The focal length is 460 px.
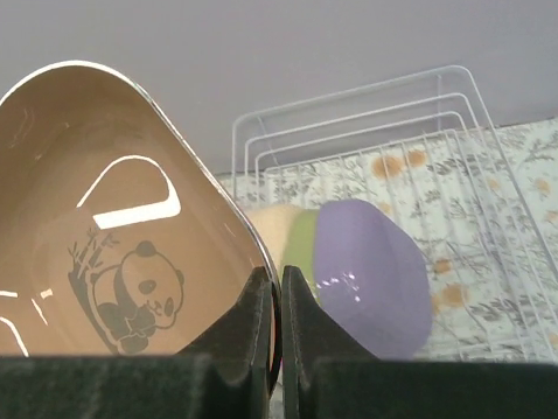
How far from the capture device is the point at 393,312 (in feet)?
1.210

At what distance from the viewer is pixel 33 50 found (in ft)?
1.755

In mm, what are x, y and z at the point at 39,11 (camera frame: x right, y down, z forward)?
(-257, -213, 493)

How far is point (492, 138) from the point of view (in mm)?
620

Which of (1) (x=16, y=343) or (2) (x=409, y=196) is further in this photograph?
(2) (x=409, y=196)

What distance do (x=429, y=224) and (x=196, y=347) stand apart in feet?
1.743

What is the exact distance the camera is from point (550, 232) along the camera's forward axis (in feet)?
1.742

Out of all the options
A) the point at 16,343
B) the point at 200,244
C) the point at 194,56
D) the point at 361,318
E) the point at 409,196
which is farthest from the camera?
the point at 409,196

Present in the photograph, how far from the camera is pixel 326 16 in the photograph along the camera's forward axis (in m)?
0.506

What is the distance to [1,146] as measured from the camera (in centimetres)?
18.1

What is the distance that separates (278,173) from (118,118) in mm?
499

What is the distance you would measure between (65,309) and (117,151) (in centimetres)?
7.5

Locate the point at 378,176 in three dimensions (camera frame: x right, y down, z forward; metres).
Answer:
(0.138, -0.045, 0.632)

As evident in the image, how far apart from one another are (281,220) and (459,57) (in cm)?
31.5

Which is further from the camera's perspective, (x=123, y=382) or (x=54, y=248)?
(x=54, y=248)

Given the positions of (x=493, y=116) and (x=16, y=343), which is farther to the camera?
(x=493, y=116)

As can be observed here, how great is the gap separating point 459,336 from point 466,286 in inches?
2.36

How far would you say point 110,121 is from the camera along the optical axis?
18.4cm

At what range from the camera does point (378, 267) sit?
1.231 feet

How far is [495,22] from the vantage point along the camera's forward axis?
1.686ft

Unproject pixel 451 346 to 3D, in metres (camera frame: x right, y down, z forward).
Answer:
(0.187, 0.149, 0.492)

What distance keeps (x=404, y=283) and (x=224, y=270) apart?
0.263 meters

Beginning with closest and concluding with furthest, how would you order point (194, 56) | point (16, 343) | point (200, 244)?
point (200, 244) → point (16, 343) → point (194, 56)
